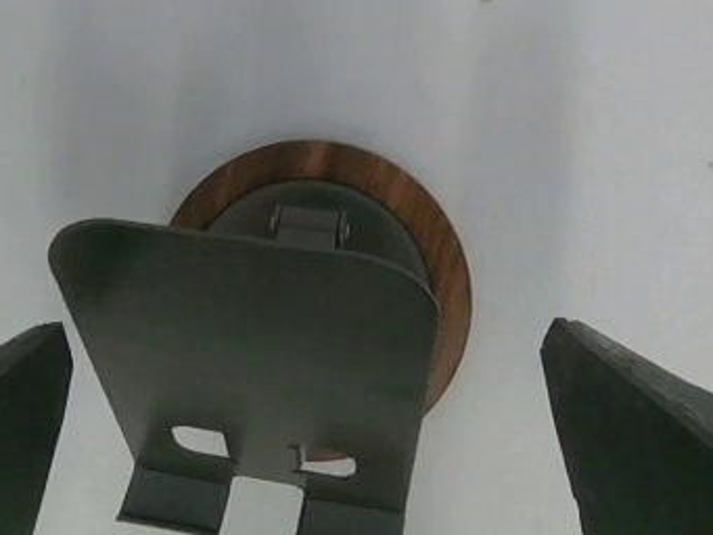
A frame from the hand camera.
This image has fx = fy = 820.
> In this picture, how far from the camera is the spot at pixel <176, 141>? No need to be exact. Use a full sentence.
The spot at pixel <176, 141> sits 24 cm from the camera.
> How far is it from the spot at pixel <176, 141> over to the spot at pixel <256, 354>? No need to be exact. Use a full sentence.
The distance separating the spot at pixel <176, 141> and the spot at pixel <256, 354> is roughly 11 cm.
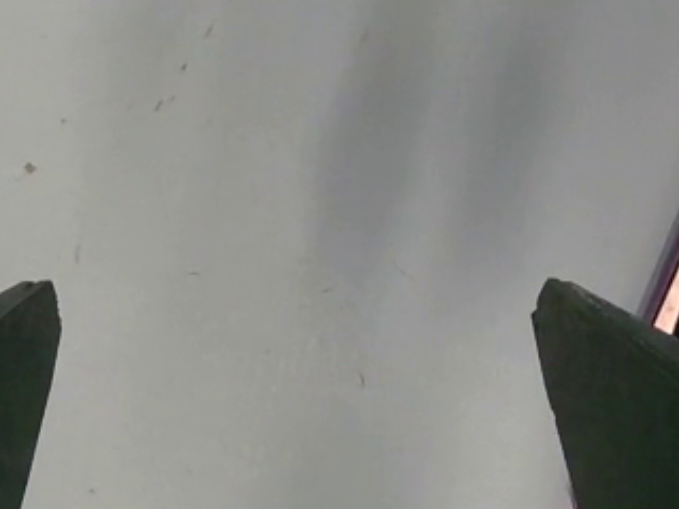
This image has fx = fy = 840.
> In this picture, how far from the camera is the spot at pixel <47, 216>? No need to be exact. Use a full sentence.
The spot at pixel <47, 216> sits 31 cm from the camera.
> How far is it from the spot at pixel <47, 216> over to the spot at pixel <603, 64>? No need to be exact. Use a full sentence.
The distance separating the spot at pixel <47, 216> and the spot at pixel <603, 64> is roughly 20 cm.
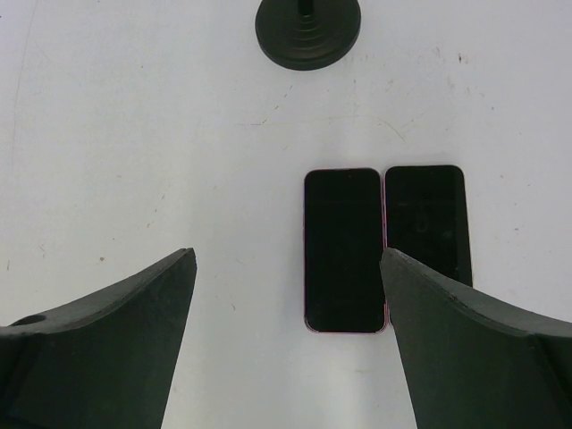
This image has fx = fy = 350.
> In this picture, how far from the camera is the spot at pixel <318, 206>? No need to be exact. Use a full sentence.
The spot at pixel <318, 206> sits 32 cm from the camera.
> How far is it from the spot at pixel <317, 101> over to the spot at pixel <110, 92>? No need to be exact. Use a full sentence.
The distance separating the spot at pixel <317, 101> and the spot at pixel <110, 92> is roughly 23 cm.
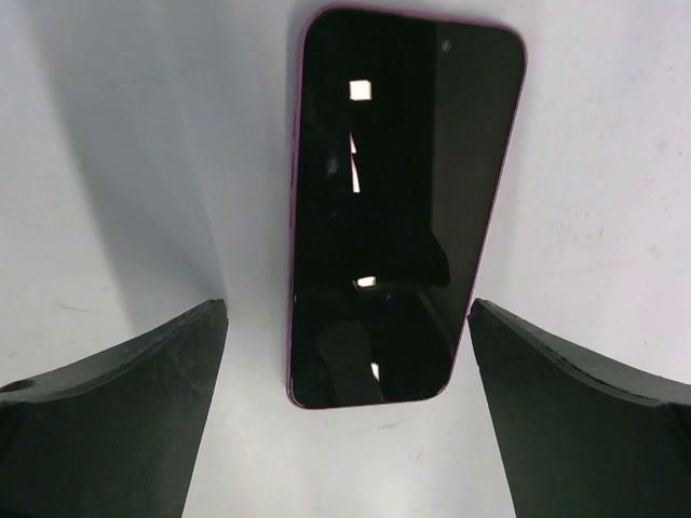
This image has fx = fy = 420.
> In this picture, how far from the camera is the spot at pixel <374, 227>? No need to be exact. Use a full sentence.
The spot at pixel <374, 227> sits 15 cm from the camera.
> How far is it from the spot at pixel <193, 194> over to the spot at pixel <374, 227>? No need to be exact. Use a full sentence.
The distance separating the spot at pixel <193, 194> and the spot at pixel <374, 227> is roughly 6 cm.
